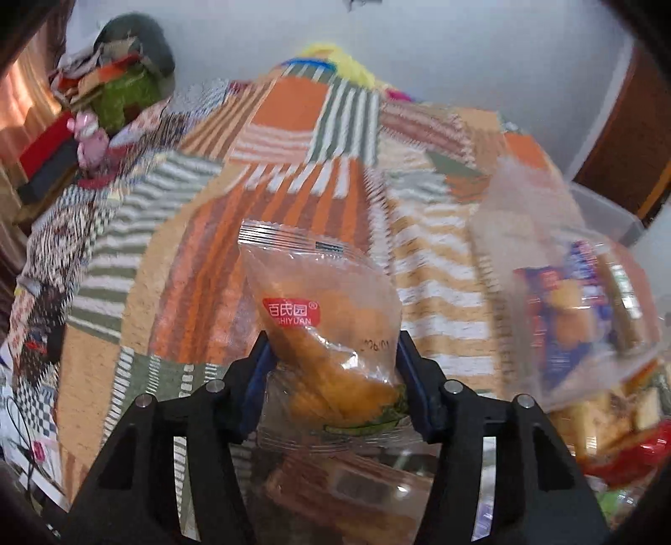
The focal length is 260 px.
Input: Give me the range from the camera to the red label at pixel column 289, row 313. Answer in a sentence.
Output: The camera sees the red label at pixel column 289, row 313 at a depth of 9.8 centimeters.
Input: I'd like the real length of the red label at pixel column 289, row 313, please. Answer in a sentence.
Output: Tip to tip, the red label at pixel column 289, row 313 measures about 2.1 centimeters.
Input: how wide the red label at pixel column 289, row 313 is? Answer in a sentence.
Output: The physical width of the red label at pixel column 289, row 313 comes out to 1.1 centimeters.
